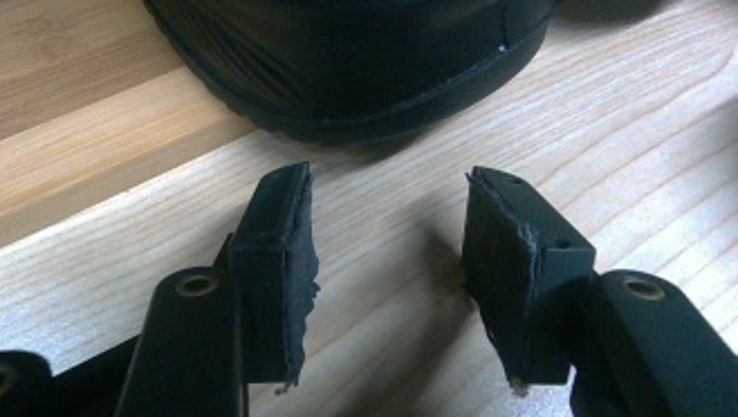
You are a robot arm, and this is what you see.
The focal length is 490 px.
Which is the closer of the two, the black shoe near (342, 25) or the surface at (124, 158)? In the depth comparison of the black shoe near (342, 25) and the surface at (124, 158), the closer one is the black shoe near (342, 25).
At what distance from the camera does the surface at (328, 402) appear? The camera sees the surface at (328, 402) at a depth of 96 mm.
Pick the farther one: the surface at (5, 30) or the surface at (400, 406). Of the two, the surface at (5, 30) and the surface at (400, 406), the farther is the surface at (5, 30).
which is nearer, the surface at (3, 122) or the surface at (234, 290) In the depth comparison of the surface at (3, 122) and the surface at (234, 290), the closer one is the surface at (234, 290).
If you stretched a string from the surface at (400, 406) straight to the surface at (234, 290), how long would it be? A string stretched from the surface at (400, 406) to the surface at (234, 290) would measure 48 mm.
Give the depth of the surface at (386, 59) relative to the camera. Measured from the camera, the surface at (386, 59) is 86 mm away.
For the log: distance between the surface at (386, 59) and the black shoe near (342, 25)? The black shoe near (342, 25) lies at a distance from the surface at (386, 59) of about 10 mm.
